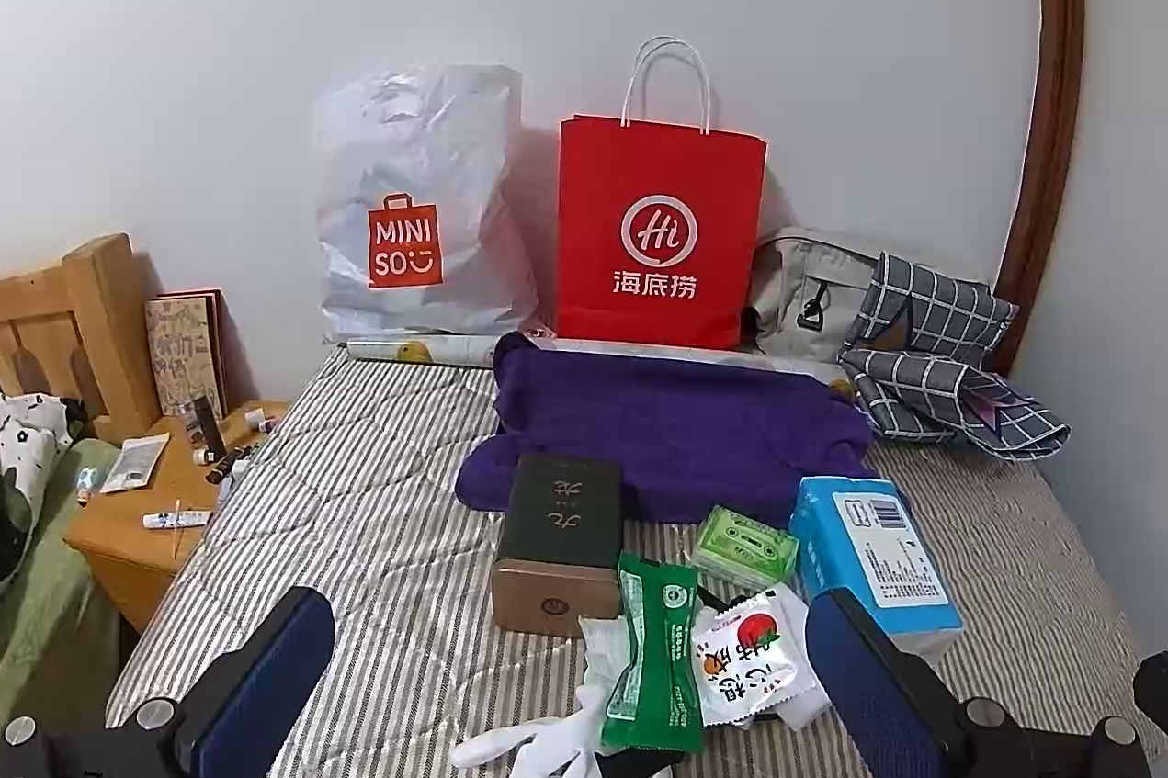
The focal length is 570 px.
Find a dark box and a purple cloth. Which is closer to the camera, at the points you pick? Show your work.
Dark box: at (558, 553), depth ≈ 34.1 cm
Purple cloth: at (696, 436), depth ≈ 54.6 cm
Compare the depths: 34.1 < 54.6
Closer: dark box
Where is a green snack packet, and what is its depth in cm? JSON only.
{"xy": [654, 710], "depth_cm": 27.0}
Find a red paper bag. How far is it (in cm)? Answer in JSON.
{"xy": [660, 205], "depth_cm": 58.1}
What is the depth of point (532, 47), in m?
0.578
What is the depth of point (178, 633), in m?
0.323
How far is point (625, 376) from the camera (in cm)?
60.2
